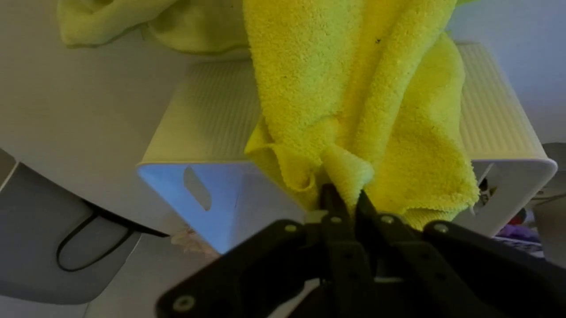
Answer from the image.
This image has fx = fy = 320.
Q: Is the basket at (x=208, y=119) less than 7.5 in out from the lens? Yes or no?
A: no
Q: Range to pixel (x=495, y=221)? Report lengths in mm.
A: roughly 367 mm
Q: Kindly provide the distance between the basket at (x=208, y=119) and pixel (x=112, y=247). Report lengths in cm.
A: roughly 93.9 cm
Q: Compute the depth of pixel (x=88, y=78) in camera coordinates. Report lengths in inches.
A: roughly 17.9 in
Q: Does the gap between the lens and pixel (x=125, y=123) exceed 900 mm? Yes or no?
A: no
